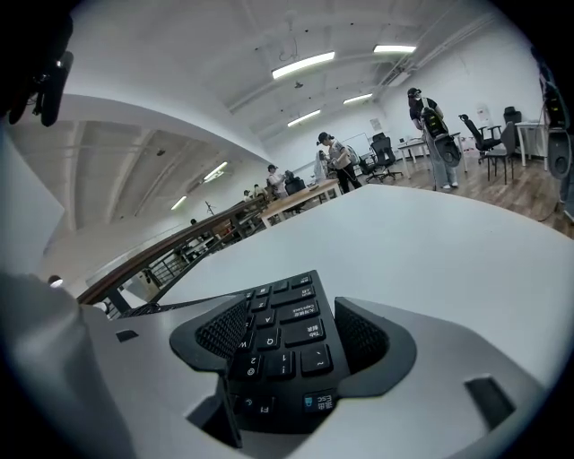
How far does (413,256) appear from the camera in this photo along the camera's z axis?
5.92 inches
